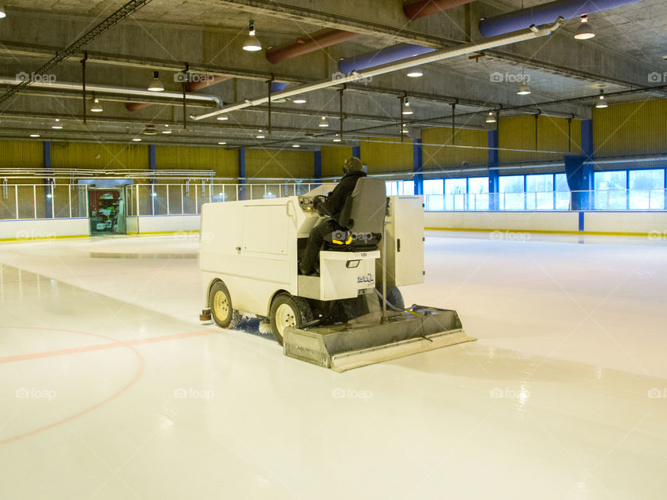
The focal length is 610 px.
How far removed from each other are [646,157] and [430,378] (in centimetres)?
2642

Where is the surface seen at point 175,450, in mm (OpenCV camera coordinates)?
(-1044, 1323, 4048)

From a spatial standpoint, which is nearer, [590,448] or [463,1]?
[590,448]

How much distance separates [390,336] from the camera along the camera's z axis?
6.63m

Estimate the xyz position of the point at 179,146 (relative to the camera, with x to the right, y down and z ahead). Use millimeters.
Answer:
(-10197, -6868, 40772)

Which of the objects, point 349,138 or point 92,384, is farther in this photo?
point 349,138

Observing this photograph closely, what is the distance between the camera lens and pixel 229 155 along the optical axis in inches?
1690

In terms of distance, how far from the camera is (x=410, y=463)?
3810mm

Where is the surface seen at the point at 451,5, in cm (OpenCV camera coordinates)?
(218, -451, 1133)

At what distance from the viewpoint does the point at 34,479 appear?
3667 mm

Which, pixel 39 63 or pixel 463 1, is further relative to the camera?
pixel 39 63

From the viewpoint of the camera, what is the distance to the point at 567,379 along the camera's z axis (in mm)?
5610

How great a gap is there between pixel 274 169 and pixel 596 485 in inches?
1658

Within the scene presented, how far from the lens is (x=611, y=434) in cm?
426

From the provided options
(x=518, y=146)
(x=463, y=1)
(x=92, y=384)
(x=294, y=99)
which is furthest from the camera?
(x=518, y=146)

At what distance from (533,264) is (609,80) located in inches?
271

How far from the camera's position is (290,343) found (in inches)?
257

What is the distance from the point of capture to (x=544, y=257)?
17204 millimetres

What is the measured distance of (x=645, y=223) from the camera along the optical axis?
26290mm

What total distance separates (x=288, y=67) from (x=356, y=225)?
439 inches

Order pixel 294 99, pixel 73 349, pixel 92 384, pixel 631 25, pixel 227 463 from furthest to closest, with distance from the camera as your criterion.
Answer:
pixel 294 99
pixel 631 25
pixel 73 349
pixel 92 384
pixel 227 463

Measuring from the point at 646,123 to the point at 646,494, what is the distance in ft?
93.4

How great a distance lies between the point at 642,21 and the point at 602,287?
774 cm
